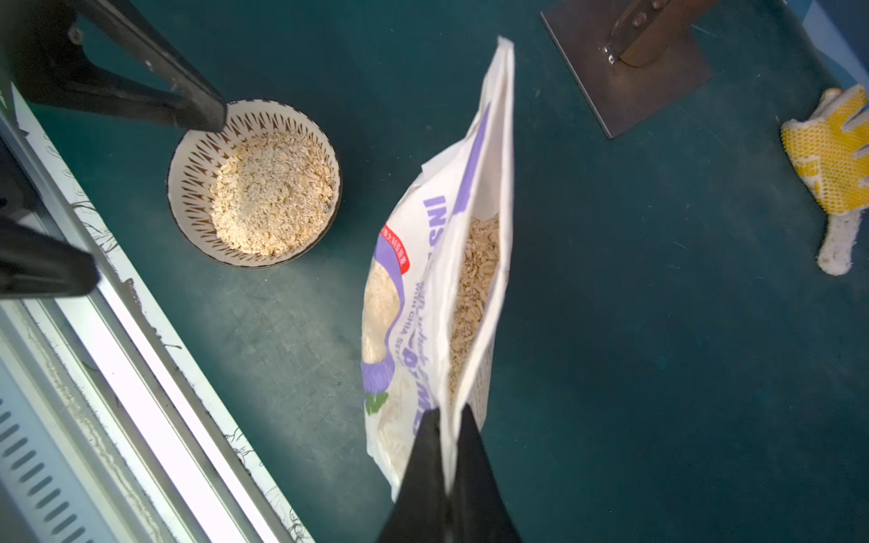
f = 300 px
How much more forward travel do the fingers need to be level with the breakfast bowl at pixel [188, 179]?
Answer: about 0.148 metres
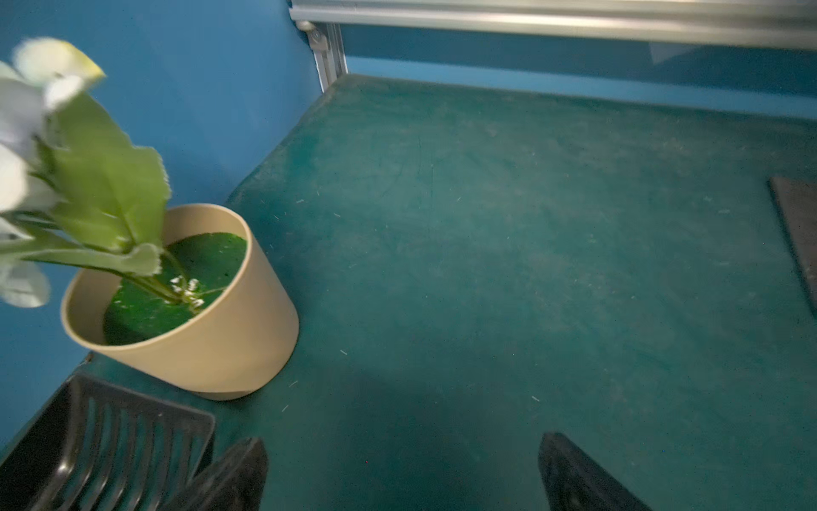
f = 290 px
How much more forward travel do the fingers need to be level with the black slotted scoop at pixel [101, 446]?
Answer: about 0.035 metres
